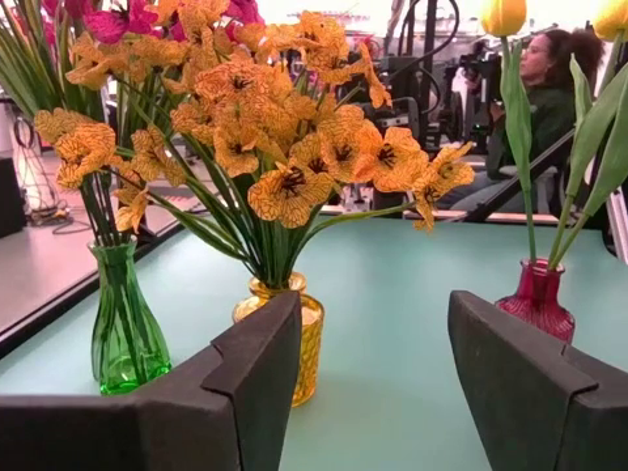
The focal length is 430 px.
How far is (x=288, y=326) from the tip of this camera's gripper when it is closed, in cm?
3.1

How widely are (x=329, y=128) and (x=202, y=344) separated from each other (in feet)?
0.975

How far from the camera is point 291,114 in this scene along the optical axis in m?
0.221

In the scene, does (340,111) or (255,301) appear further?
(255,301)

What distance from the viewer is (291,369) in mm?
90

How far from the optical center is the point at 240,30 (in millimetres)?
252

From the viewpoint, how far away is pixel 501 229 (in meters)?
0.770

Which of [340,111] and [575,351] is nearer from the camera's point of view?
[575,351]

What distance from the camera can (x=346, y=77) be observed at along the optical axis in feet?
0.722

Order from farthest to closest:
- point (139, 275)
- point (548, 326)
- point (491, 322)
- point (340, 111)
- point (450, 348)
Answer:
point (139, 275), point (450, 348), point (548, 326), point (340, 111), point (491, 322)

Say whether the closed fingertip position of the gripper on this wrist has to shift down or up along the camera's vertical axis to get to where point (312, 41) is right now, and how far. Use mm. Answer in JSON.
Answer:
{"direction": "up", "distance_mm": 121}

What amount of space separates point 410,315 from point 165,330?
0.269 metres

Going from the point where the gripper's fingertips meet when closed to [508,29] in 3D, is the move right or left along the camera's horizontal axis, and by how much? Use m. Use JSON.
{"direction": "right", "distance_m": 0.121}

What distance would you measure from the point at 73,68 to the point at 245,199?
12.9 centimetres

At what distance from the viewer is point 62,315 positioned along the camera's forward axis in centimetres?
48.3

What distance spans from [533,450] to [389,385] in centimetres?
32.0

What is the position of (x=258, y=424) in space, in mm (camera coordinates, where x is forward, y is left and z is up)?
(68, 9, -30)

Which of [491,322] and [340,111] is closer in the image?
[491,322]

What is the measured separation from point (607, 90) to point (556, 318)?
166 millimetres

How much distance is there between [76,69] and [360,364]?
1.048 feet

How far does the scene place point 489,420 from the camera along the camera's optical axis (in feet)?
0.267

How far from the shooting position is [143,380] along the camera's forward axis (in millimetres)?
370

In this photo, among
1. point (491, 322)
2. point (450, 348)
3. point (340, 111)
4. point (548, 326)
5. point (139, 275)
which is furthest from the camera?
point (139, 275)

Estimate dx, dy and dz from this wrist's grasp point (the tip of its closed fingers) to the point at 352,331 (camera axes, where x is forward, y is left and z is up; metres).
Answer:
(0.343, -0.024, -0.083)

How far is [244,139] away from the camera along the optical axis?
0.229 m

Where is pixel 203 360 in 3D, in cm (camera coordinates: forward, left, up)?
(6.9, 1.8, -2.0)

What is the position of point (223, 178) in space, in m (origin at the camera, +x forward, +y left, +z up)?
(0.265, 0.055, 0.035)
